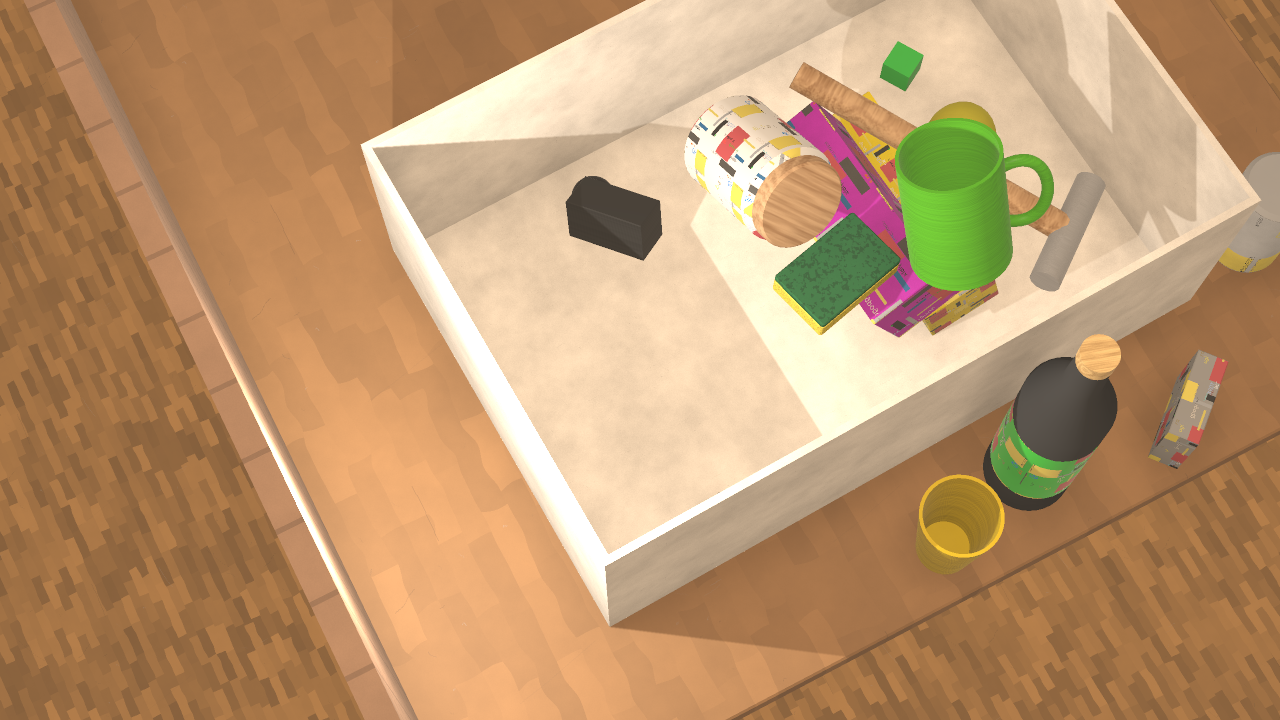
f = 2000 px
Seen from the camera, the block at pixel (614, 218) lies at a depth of 5.7 feet.
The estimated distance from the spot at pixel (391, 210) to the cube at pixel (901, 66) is 1.7 feet.
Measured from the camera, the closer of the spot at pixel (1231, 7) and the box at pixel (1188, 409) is the box at pixel (1188, 409).
